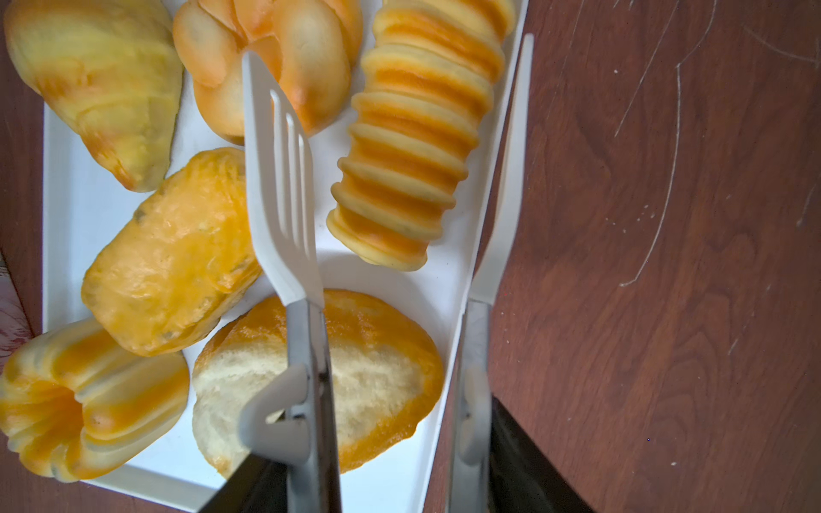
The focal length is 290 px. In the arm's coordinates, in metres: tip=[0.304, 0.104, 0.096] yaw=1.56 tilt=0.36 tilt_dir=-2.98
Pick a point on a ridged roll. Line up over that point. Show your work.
Ridged roll: at (412, 147)
Where the gripper would land: (404, 351)
Gap right in the picture ≈ 0.003 m
Gap up in the picture ≈ 0.089 m
Picture right, in the arm's axes = (cos(yaw), sin(yaw)) = (cos(1.56), sin(1.56)) = (0.011, 1.000)
Picture up, in the arm's axes = (-sin(yaw), cos(yaw)) = (-1.000, 0.011)
Move = gap right × picture right + gap up × picture up = 0.003 × (0.011, 1.000) + 0.089 × (-1.000, 0.011) = (-0.089, 0.004) m
New position = tip + move = (0.304, 0.104) + (-0.089, 0.004) = (0.215, 0.108) m
Length of the move = √((-0.089)² + 0.004²) = 0.089 m
Lined up before moving (within 0.02 m)? 0.089 ≥ 0.02, so no
